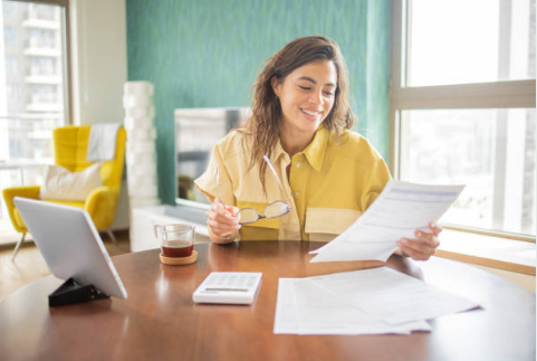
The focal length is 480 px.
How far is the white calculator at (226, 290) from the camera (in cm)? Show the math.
Edges: (196, 288), (258, 289)
Physical size ≈ 12.7 cm
Size in pixels = sqrt((258 - 196)^2 + (289 - 288)^2) = 62 px
Depth = focal length * physical size / size in pixels = 480 * 12.7 / 62 = 98.3 cm
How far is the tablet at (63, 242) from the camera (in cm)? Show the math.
Edges: (13, 199), (127, 298)
Physical size ≈ 28.7 cm
Size in pixels = sqrt((127 - 13)^2 + (298 - 199)^2) = 151 px
Depth = focal length * physical size / size in pixels = 480 * 28.7 / 151 = 91.2 cm
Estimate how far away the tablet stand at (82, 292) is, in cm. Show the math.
Edges: (48, 304), (109, 296)
Physical size ≈ 12.1 cm
Size in pixels = sqrt((109 - 48)^2 + (304 - 296)^2) = 62 px
Depth = focal length * physical size / size in pixels = 480 * 12.1 / 62 = 93.7 cm
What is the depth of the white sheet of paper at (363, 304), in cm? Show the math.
Edges: (275, 304), (478, 304)
Physical size ≈ 38.9 cm
Size in pixels = 478 - 275 = 203 px
Depth = focal length * physical size / size in pixels = 480 * 38.9 / 203 = 92.0 cm
